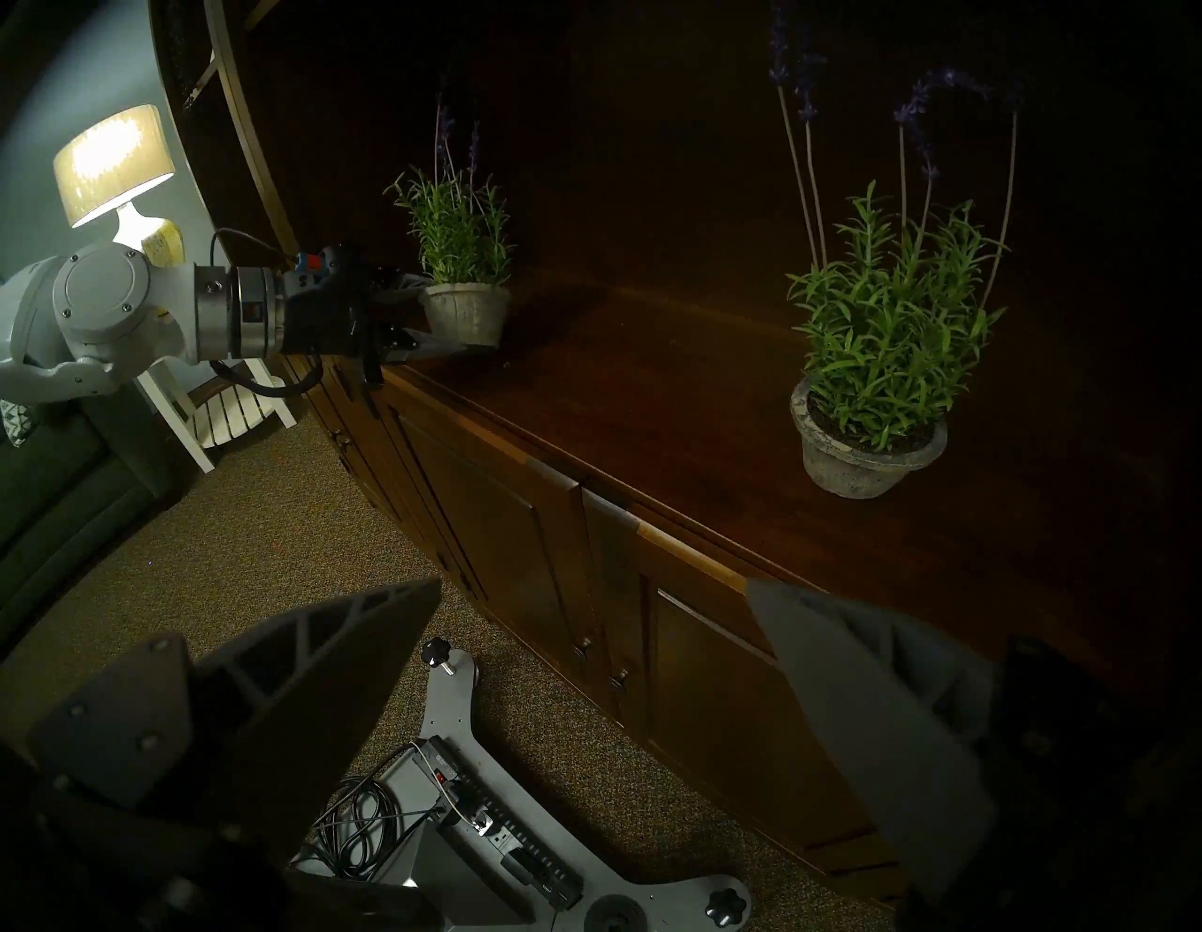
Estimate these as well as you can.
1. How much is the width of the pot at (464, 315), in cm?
8.1cm.
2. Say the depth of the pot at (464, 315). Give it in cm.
44.5cm.
